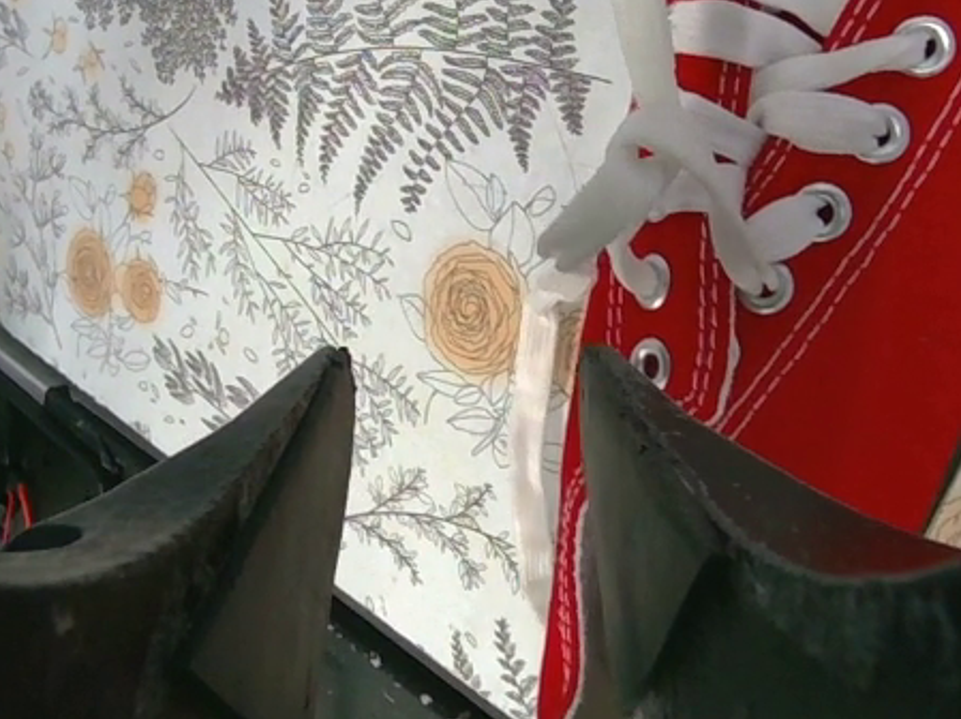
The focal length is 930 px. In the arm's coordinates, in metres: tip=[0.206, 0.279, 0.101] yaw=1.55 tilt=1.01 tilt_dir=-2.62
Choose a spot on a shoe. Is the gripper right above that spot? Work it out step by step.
Shoe: at (904, 24)
Spot straight below the gripper: (722, 309)
Error right in the image: about 0.052 m
Error up in the image: about 0.056 m
Image right, in the arm's axes = (cos(yaw), sin(yaw)) = (cos(1.55), sin(1.55)) = (0.021, 1.000)
Image up, in the arm's axes = (-sin(yaw), cos(yaw)) = (-1.000, 0.021)
Move = error right * image right + error up * image up = 0.052 * (0.021, 1.000) + 0.056 * (-1.000, 0.021) = (-0.055, 0.053) m
Target = tip + move = (0.206, 0.279) + (-0.055, 0.053) = (0.151, 0.332) m
Length of the move = sqrt((-0.055)^2 + 0.053^2) = 0.076 m
Lined up (within 0.02 m)? 0.076 >= 0.02, so no
